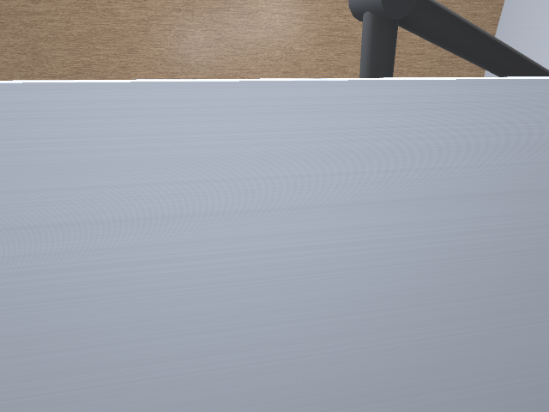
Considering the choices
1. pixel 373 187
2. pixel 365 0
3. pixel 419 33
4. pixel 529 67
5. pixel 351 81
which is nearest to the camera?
pixel 351 81

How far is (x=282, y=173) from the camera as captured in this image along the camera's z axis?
356 mm

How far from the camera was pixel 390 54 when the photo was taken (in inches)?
19.35

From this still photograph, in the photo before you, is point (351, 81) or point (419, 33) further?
point (419, 33)

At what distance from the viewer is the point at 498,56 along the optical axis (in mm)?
600

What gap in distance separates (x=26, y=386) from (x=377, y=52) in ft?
2.20

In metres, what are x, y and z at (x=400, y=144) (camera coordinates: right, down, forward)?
(0.141, -0.069, 0.365)

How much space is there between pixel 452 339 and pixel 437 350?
3.1 cm

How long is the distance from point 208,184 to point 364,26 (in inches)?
13.70

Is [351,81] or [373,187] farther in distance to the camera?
[373,187]

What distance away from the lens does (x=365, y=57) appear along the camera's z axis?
501 millimetres

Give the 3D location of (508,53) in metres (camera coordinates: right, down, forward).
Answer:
(0.435, -0.284, 0.608)

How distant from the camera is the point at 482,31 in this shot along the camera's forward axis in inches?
22.21

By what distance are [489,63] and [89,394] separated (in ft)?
2.81

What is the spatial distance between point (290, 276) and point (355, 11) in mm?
406

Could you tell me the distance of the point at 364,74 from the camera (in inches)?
20.15

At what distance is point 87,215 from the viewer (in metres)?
0.34

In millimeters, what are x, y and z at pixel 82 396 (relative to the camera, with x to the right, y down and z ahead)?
(-266, 264, 452)

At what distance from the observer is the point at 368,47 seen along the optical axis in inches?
19.37

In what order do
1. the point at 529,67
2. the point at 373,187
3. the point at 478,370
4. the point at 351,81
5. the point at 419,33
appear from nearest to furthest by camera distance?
the point at 351,81, the point at 373,187, the point at 419,33, the point at 478,370, the point at 529,67

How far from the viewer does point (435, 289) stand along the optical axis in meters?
0.48
